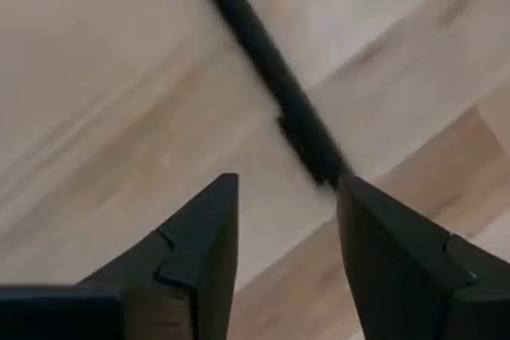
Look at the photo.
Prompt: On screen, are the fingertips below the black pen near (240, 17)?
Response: Yes.

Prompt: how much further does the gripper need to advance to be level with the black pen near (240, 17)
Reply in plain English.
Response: The black pen near (240, 17): 6.6 centimetres.

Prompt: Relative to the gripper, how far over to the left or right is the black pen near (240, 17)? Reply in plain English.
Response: I'd say 1.5 centimetres to the left.

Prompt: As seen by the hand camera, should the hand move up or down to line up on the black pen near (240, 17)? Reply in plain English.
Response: Head up to aim at the black pen near (240, 17).

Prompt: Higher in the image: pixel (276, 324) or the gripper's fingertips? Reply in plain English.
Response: In the image, the gripper's fingertips appear higher than pixel (276, 324).

